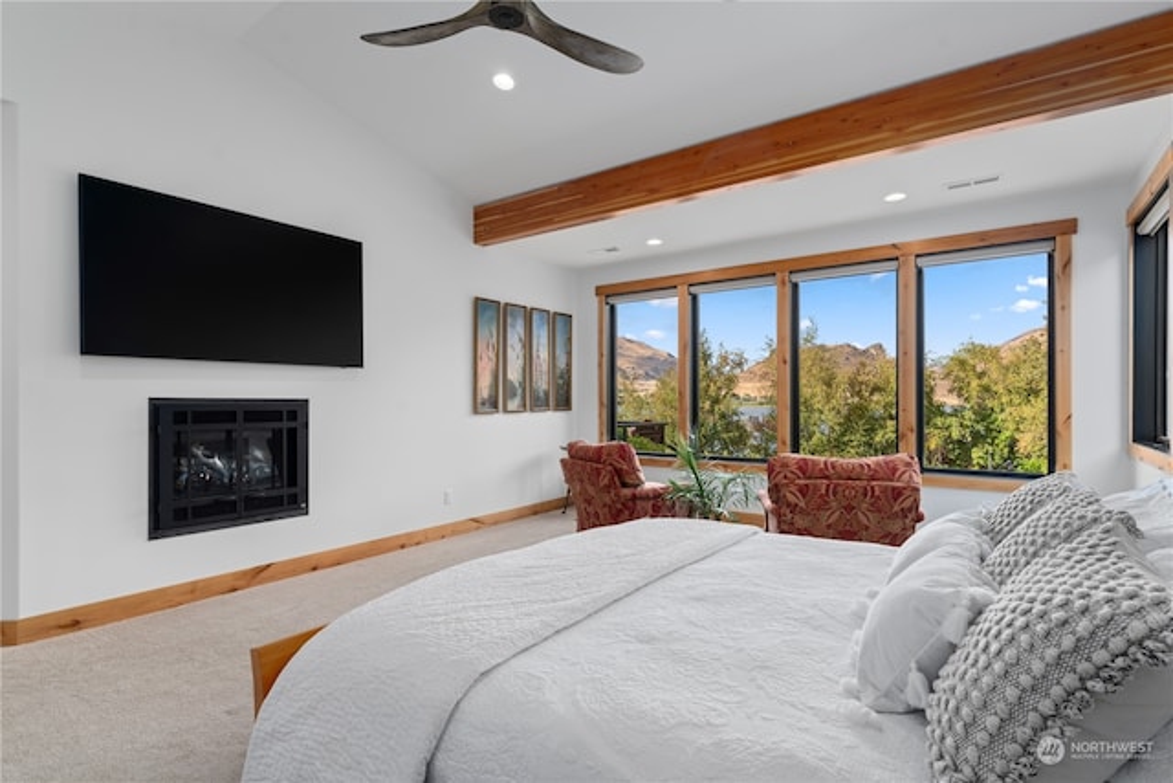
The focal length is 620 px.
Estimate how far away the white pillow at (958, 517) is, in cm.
185.9
